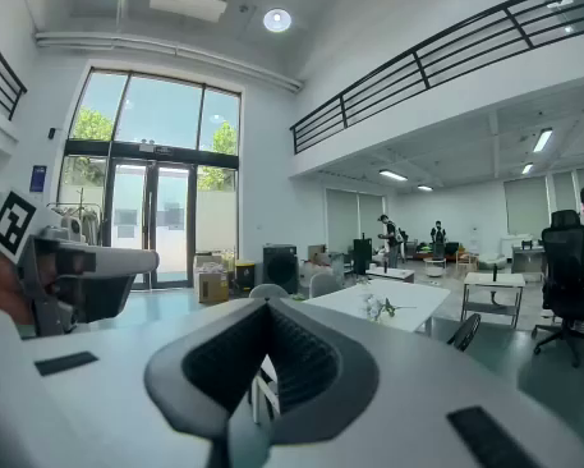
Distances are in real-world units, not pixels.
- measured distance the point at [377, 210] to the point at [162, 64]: 8.2 m
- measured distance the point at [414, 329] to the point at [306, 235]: 4.3 m
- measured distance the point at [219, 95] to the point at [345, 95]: 3.0 m
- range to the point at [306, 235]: 5.1 m
